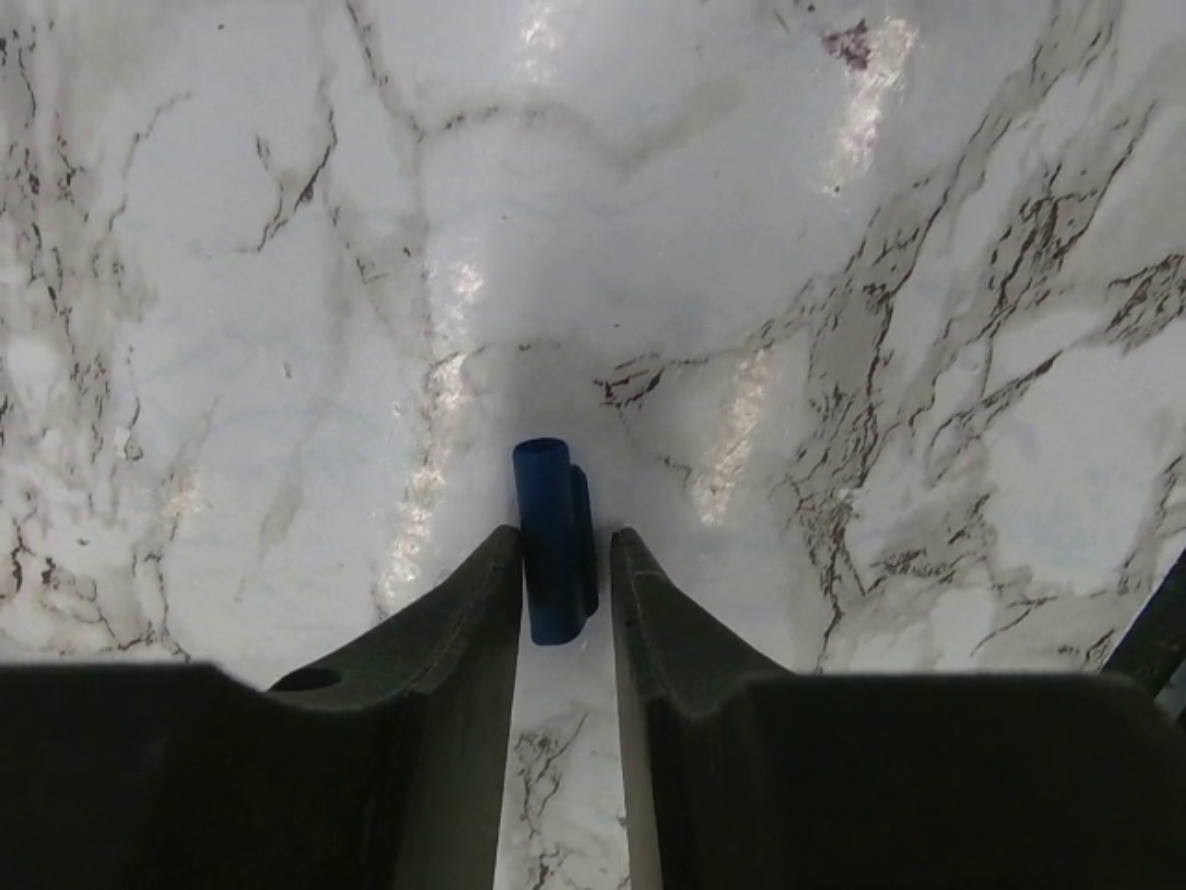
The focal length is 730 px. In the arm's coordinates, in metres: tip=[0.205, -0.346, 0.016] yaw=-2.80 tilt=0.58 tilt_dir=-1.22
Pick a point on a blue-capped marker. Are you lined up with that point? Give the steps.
Blue-capped marker: pixel (549, 483)
Spot straight below the gripper: (567, 545)
Gap right in the image ≈ -0.003 m
Gap up in the image ≈ 0.015 m
Image right, in the arm's axes = (cos(yaw), sin(yaw)) = (cos(-2.80), sin(-2.80)) = (-0.942, -0.335)
Image up, in the arm's axes = (-sin(yaw), cos(yaw)) = (0.335, -0.942)
Move = gap right × image right + gap up × image up = -0.003 × (-0.942, -0.335) + 0.015 × (0.335, -0.942) = (0.008, -0.013) m
Target = tip + move = (0.205, -0.346) + (0.008, -0.013) = (0.213, -0.359) m
Length of the move = √(0.008² + (-0.013)²) = 0.015 m
Lined up (within 0.02 m)? 0.015 < 0.02, so yes
